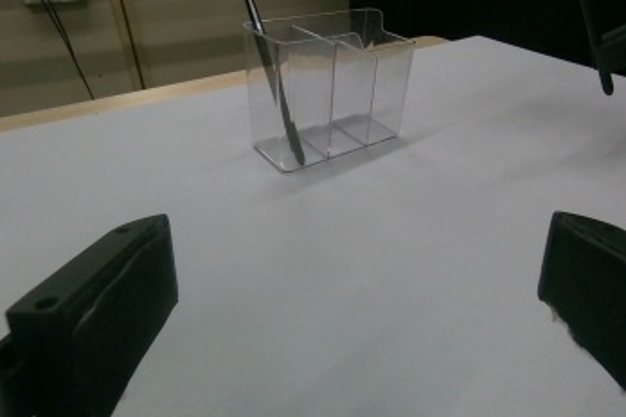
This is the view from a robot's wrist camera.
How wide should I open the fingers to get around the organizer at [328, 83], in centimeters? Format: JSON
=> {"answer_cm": 13.1}
